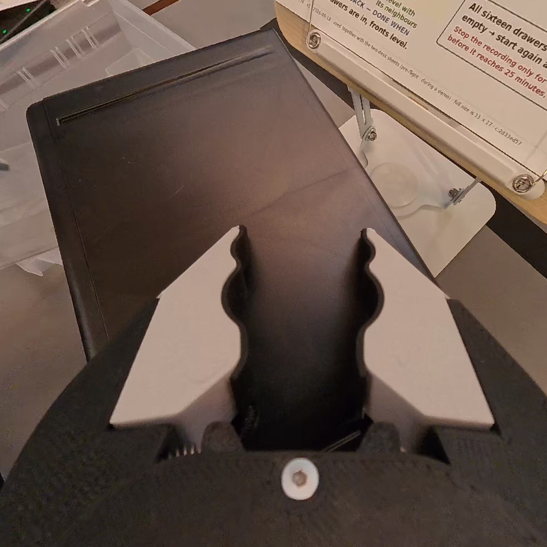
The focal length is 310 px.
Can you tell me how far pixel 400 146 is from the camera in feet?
1.307

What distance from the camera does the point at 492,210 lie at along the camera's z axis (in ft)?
1.184

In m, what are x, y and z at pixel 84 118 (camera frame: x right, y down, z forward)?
(-0.105, -0.089, 0.188)

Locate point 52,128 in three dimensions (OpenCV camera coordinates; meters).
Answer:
(-0.123, -0.083, 0.188)

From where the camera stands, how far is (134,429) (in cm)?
6.4

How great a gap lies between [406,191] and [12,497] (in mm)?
408

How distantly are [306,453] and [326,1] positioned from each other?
31.3 cm

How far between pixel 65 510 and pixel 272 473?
1.27 inches

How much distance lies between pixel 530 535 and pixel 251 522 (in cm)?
3.9

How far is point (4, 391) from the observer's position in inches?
14.64

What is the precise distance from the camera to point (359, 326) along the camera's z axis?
0.138 metres

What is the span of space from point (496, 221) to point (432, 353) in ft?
1.264

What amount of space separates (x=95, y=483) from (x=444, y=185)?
431mm

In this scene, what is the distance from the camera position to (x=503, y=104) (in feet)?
0.635

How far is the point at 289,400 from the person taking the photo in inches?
5.21

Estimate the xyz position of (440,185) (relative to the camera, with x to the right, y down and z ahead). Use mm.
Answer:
(216, -113, 376)

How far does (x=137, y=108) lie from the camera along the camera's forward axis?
0.612 feet

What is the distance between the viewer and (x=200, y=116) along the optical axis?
0.596 feet
